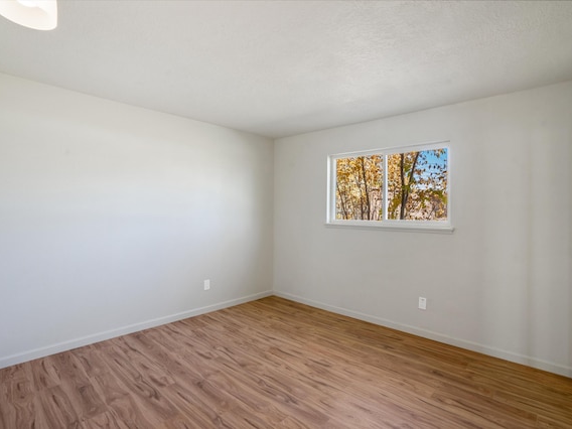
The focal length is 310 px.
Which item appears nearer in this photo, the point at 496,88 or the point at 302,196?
the point at 496,88

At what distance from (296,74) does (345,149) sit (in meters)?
1.65

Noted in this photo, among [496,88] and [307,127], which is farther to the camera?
[307,127]

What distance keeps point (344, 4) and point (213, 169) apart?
2847 mm

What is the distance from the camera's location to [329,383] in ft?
7.82

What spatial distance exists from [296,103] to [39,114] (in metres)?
2.34

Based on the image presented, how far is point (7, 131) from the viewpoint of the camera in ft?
8.69

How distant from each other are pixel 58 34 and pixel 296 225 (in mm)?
3261

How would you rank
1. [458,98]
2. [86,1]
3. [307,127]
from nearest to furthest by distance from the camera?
[86,1]
[458,98]
[307,127]

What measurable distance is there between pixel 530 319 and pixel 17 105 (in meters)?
4.79

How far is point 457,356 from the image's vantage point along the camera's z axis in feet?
9.10

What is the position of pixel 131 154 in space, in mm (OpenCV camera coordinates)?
(-1663, -648, 3366)

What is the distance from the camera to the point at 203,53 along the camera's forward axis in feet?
7.21

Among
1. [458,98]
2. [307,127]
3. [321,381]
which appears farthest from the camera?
[307,127]

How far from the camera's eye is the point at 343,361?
108 inches

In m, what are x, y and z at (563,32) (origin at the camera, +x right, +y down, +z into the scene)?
(1.67, -1.10, 1.78)

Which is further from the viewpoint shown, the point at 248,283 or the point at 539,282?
the point at 248,283

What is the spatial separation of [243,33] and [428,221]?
8.44 ft

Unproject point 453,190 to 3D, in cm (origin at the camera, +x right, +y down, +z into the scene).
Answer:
(170, -24, 304)

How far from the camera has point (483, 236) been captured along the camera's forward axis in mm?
2843

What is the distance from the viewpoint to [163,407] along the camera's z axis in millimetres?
2109

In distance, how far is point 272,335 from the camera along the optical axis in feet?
10.8

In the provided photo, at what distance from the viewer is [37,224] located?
9.19ft
